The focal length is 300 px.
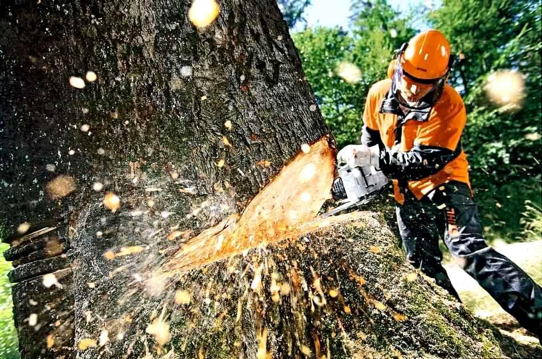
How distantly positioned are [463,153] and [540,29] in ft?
23.7

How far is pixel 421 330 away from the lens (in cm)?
91

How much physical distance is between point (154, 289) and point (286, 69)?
1.06 metres

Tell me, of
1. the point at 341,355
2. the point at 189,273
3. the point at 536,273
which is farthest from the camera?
the point at 536,273

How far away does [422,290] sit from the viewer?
100cm

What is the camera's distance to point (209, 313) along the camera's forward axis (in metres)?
1.04

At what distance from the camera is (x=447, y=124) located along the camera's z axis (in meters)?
2.06

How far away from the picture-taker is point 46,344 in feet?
5.32

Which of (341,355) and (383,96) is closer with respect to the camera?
(341,355)

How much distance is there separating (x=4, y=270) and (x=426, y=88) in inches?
157

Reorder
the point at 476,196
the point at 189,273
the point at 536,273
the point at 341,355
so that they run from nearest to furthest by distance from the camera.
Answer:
the point at 341,355, the point at 189,273, the point at 536,273, the point at 476,196

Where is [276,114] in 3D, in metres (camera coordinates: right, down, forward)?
(0.03, -0.28, 1.27)

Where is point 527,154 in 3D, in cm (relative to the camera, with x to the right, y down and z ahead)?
(605, -59, 703)

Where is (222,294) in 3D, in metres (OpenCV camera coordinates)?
(-0.17, 0.40, 1.05)

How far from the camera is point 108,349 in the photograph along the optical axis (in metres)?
1.09

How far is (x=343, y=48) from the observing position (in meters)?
8.93

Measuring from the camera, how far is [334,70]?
8.38 m

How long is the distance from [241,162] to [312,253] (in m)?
0.46

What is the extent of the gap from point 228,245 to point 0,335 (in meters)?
2.80

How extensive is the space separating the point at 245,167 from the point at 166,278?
1.72ft

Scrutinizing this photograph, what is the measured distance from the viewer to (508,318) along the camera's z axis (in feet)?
8.39
